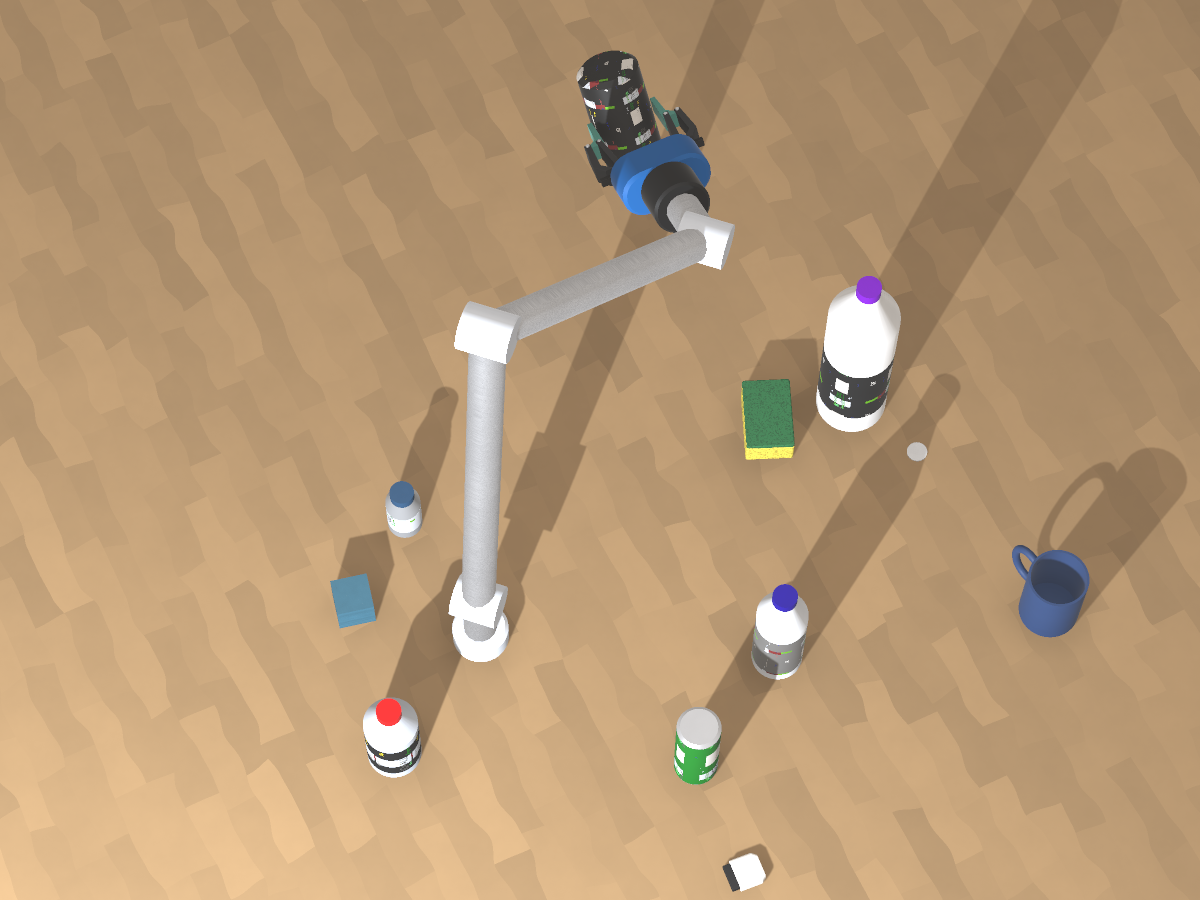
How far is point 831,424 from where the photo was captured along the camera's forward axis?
4.30 metres

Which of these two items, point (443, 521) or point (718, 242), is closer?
point (718, 242)

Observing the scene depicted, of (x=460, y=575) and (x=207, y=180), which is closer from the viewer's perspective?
(x=460, y=575)

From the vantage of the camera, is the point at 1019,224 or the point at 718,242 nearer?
the point at 718,242

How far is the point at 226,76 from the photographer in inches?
177.89

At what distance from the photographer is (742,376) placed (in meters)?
4.34

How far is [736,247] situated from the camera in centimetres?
441.5

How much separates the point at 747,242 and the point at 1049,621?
0.65m

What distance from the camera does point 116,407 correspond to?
14.156 ft

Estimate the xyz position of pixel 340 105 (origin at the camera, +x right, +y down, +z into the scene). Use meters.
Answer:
(-0.342, -0.454, 4.501)

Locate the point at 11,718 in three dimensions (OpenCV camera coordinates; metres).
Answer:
(-0.713, 0.325, 4.140)

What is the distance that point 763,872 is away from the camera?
405.0 cm

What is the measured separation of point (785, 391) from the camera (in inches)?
168.69

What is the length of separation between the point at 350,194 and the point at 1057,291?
92.3 cm

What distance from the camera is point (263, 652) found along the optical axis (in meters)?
4.18

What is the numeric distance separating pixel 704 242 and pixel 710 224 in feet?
0.08

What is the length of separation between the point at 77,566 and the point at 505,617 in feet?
1.76

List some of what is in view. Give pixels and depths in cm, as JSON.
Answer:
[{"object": "bottle", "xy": [392, 737], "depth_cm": 401.2}, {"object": "sponge", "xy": [767, 419], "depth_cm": 426.8}]
